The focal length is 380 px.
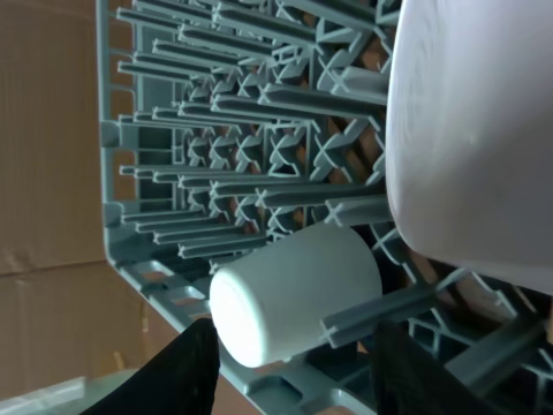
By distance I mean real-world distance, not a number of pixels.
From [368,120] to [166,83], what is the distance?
1.014 feet

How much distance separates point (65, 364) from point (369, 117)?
652mm

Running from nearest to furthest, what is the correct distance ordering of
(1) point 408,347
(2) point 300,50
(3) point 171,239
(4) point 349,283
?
(1) point 408,347
(4) point 349,283
(2) point 300,50
(3) point 171,239

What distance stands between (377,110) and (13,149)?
536 mm

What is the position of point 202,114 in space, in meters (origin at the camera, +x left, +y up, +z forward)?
(0.053, 0.067, 0.271)

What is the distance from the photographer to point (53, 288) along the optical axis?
1.965ft

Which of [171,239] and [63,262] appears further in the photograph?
[63,262]

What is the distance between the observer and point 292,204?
20.1 centimetres

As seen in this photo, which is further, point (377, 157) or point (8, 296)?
point (8, 296)

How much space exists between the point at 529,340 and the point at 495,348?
0.018 metres

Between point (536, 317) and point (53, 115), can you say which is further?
point (53, 115)

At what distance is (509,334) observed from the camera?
0.161 meters

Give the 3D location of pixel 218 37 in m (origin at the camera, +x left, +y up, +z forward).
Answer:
(0.043, 0.126, 0.278)

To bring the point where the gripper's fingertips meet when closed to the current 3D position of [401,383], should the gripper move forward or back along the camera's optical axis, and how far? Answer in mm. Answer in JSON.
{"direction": "back", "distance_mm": 25}

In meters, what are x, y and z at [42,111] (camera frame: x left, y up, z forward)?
(0.342, 0.140, 0.553)

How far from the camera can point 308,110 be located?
0.667 ft

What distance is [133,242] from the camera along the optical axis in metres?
0.461

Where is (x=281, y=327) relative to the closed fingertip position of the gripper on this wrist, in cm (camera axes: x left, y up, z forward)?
(-0.1, -2.7, 9.4)

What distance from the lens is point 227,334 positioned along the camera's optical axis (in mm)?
211

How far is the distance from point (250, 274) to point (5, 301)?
1.789ft

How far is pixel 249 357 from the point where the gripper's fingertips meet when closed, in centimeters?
11.5

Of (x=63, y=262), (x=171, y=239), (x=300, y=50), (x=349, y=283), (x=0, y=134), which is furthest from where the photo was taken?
(x=63, y=262)

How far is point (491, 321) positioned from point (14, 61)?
63.8cm

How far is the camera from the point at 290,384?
206 mm

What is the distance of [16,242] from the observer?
1.839 ft

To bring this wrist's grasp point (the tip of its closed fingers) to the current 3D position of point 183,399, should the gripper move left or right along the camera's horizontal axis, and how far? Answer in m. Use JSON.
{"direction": "left", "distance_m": 0.020}

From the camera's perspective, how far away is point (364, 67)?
0.803ft
